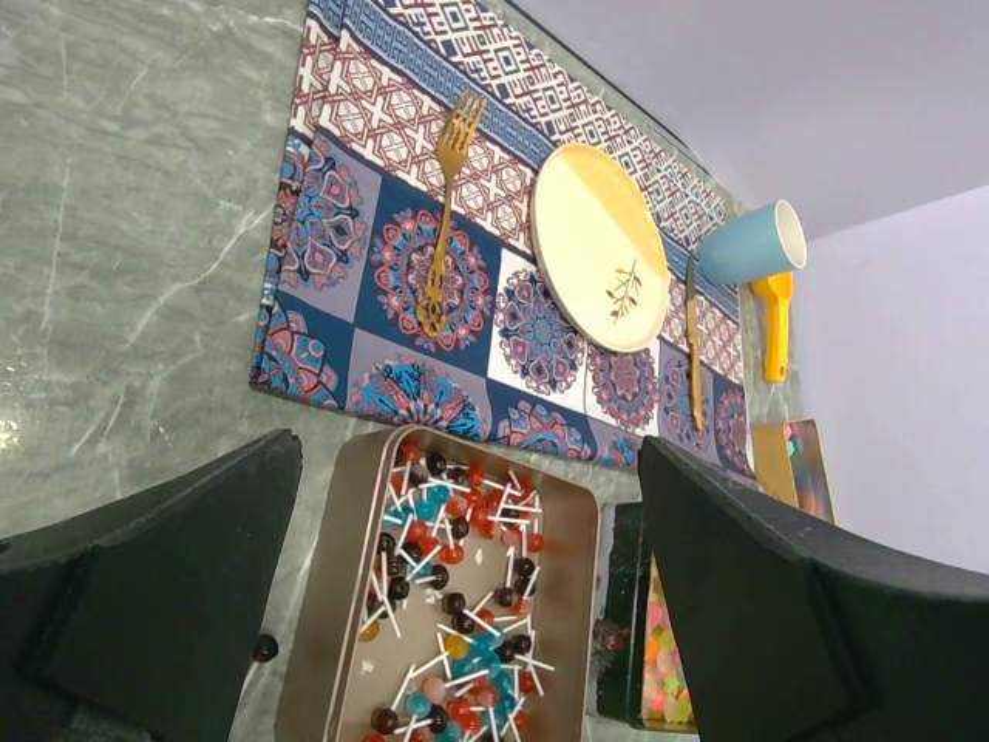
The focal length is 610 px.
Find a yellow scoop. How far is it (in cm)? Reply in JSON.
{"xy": [774, 289], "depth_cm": 80.8}
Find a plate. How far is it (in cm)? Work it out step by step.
Pixel: (595, 235)
Edges: (557, 150), (640, 348)
Span in pixels = sqrt((640 - 557)**2 + (348 - 150)**2) = 215 px
Real span ~ 20.5 cm
Distance = focal length * real span / span in pixels = 610 * 20.5 / 215 = 58.2 cm
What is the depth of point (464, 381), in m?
0.45
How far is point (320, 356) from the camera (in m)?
0.37
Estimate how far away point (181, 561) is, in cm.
9.4
